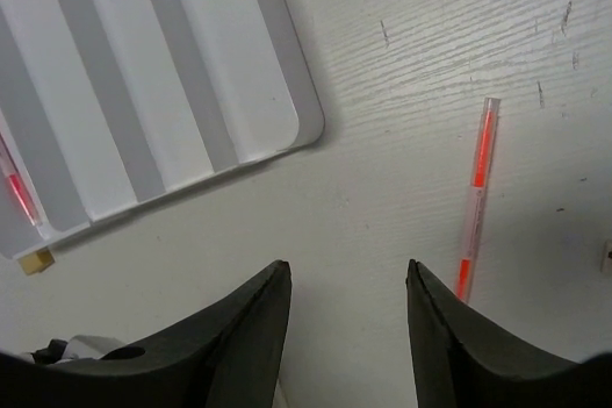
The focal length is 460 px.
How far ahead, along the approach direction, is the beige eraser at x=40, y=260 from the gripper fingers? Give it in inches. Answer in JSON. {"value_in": 6.7}
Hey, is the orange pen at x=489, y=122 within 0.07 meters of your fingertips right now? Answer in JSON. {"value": false}
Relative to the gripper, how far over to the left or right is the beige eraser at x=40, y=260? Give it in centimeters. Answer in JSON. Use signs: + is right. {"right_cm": -32.4}
